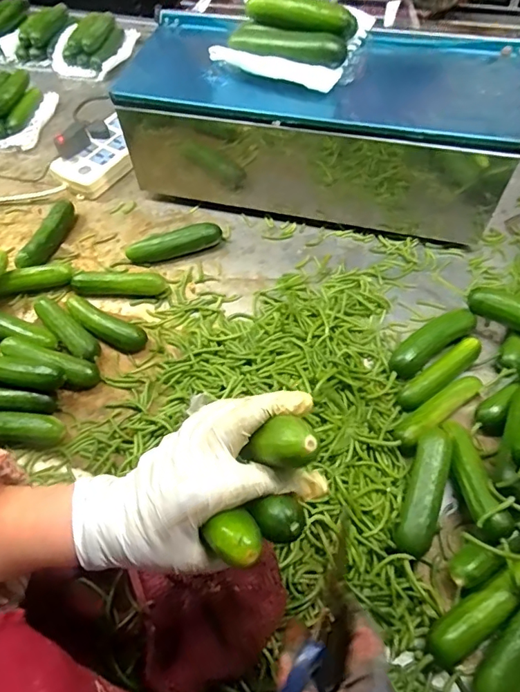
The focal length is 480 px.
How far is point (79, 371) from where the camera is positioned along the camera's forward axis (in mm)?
538

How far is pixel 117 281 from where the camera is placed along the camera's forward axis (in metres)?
0.607

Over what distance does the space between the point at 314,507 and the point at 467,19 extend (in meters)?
0.635

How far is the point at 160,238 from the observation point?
0.639m

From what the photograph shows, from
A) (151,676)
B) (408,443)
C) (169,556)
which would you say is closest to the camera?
(169,556)

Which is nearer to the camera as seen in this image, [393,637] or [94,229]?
[393,637]

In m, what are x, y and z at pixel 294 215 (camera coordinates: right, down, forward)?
(0.049, -0.188, 0.686)

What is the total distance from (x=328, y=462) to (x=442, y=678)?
0.643 feet

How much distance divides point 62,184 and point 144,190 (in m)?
0.127

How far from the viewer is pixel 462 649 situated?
39.6cm

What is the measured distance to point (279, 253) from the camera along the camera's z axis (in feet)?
2.157

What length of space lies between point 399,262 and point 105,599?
514 mm

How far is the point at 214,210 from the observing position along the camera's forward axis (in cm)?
69.8

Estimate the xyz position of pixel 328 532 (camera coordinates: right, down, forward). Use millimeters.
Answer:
(62, 170, 440)

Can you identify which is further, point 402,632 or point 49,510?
point 402,632

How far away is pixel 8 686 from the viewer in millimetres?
210

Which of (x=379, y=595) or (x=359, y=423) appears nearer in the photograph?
(x=379, y=595)

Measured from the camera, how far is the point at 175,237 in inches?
25.27

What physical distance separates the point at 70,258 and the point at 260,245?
270 millimetres

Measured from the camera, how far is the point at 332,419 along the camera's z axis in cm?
50.4

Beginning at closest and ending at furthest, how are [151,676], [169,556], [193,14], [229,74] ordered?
[169,556], [151,676], [229,74], [193,14]

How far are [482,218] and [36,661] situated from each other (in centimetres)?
67.5

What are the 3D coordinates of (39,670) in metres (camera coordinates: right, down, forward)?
(-0.108, 0.159, 0.230)
